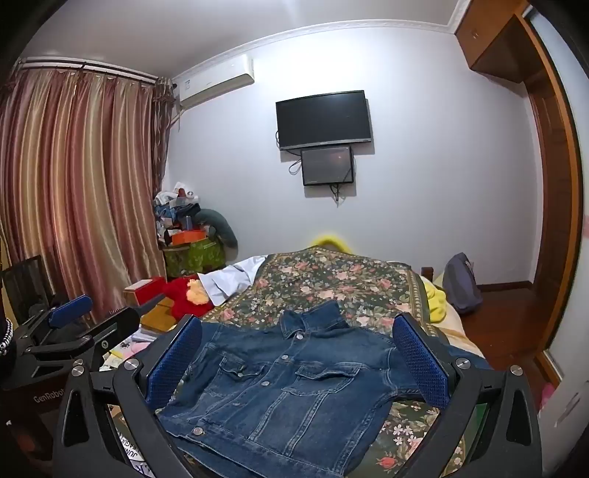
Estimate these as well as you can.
Q: What's the camera's distance to the television near (324, 119)? I need it in m. Just the number.
A: 1.58
Q: Relative to the camera, is pixel (170, 263) farther off than pixel (307, 118)? Answer yes or no.
A: yes
Q: What's the as-the-crow-flies distance from pixel (276, 407) to pixel (335, 138)? I need it in m. Just the number.
A: 1.73
Q: Which is the more distant of pixel (284, 192) and pixel (423, 207)?
A: pixel (284, 192)
